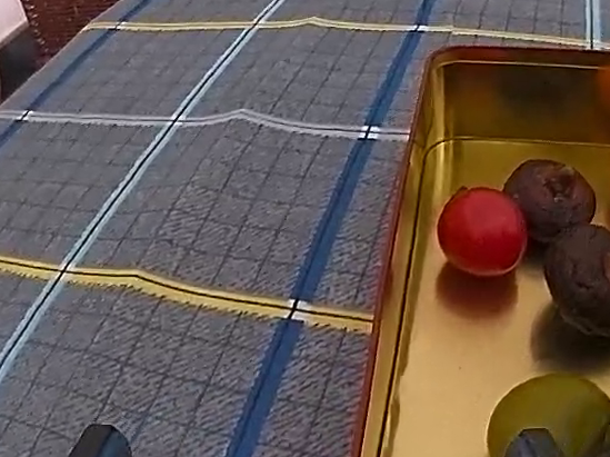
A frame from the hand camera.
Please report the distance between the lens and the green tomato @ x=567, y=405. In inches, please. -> The camera is 6.5 inches from the green tomato @ x=567, y=405.
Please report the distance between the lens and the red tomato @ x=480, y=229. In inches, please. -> The camera is 8.9 inches from the red tomato @ x=480, y=229.
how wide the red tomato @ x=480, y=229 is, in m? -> About 0.031 meters.
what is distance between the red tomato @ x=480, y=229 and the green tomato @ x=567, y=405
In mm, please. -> Somewhere around 77 millimeters.
